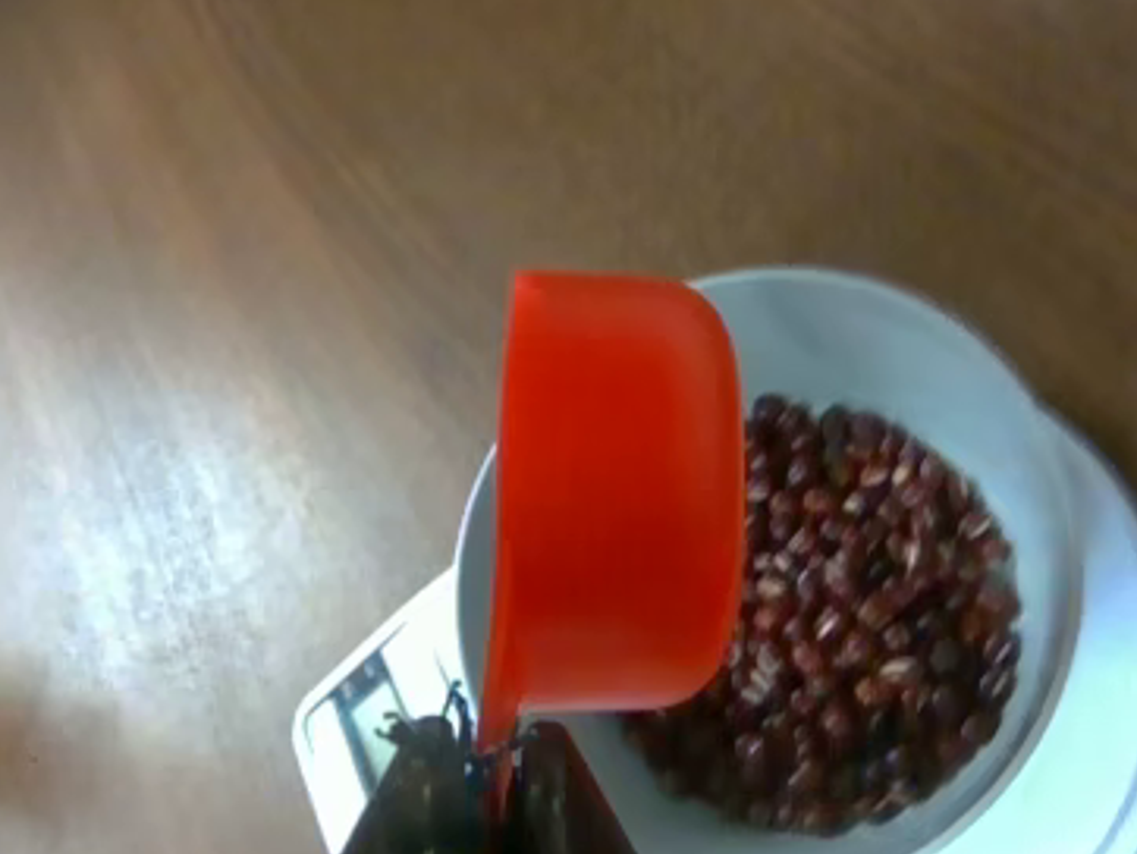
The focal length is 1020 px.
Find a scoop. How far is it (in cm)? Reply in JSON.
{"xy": [623, 434], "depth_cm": 11.1}
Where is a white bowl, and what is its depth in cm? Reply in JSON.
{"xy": [840, 340], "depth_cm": 21.2}
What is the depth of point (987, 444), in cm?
19.5
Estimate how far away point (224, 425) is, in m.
0.409
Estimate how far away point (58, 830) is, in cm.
37.2
